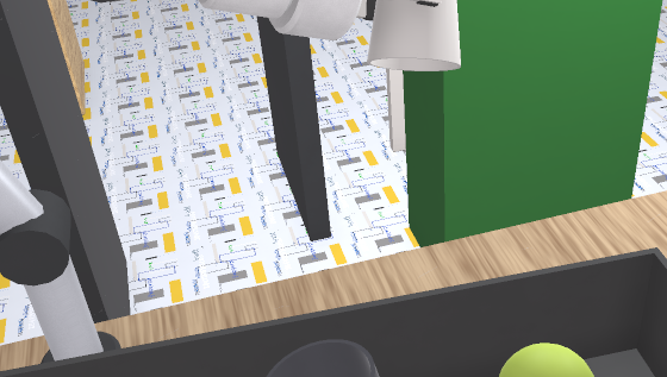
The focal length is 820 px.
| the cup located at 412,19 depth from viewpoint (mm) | 619 |
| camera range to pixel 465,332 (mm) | 700 |
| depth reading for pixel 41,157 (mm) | 1307 |
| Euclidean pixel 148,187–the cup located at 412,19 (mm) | 1768 |
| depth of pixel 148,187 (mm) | 2290 |
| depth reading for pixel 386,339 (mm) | 688 |
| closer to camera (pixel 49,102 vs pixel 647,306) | pixel 647,306 |
